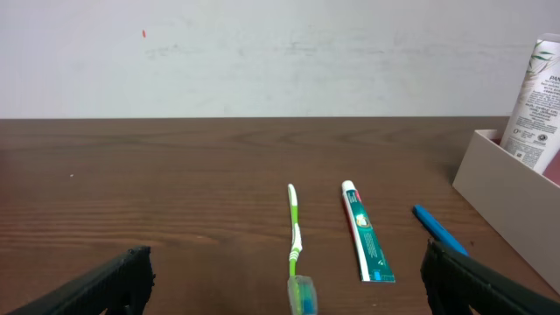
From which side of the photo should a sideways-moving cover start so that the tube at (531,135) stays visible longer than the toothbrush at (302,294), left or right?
left
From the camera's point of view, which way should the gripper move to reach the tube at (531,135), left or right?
right
